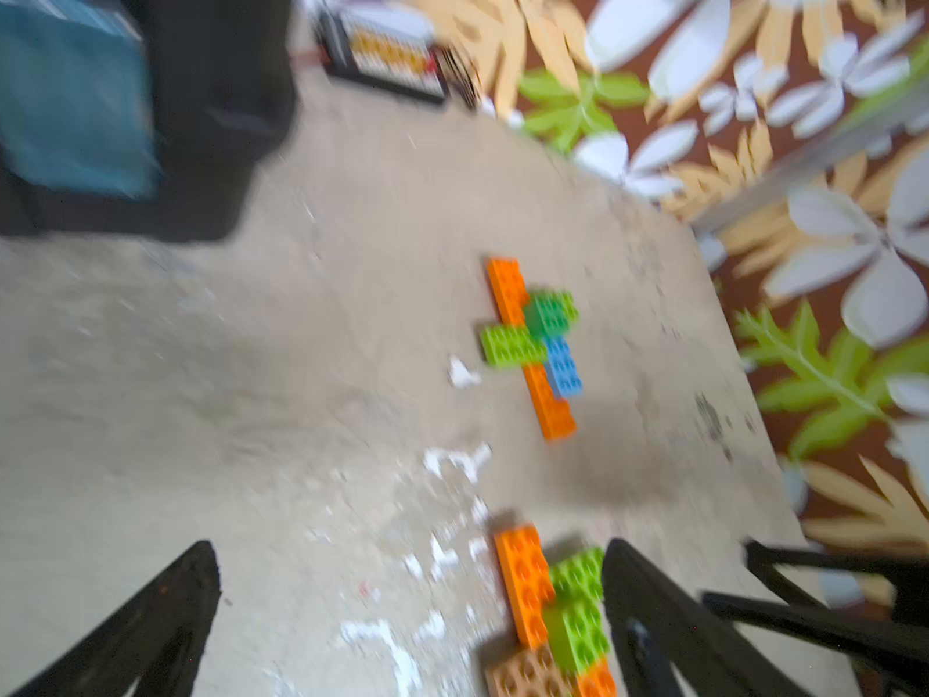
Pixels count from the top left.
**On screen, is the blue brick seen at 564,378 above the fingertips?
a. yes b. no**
a

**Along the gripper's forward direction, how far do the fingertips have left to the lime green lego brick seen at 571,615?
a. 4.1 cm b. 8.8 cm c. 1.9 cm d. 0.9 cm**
b

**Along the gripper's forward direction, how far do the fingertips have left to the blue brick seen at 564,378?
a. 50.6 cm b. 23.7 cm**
b

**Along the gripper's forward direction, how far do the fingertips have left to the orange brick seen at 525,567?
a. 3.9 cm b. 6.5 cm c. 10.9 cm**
c

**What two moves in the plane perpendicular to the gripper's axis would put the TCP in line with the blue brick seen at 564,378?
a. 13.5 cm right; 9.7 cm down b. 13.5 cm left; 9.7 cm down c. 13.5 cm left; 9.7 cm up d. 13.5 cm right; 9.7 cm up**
a

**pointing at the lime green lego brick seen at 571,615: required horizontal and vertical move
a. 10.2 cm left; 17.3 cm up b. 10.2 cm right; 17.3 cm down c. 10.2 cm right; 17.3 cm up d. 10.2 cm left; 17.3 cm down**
b

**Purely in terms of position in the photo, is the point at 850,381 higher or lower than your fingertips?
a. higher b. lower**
a

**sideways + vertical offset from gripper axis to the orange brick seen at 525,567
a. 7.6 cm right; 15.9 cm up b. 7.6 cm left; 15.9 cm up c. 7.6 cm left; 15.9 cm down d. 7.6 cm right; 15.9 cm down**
d

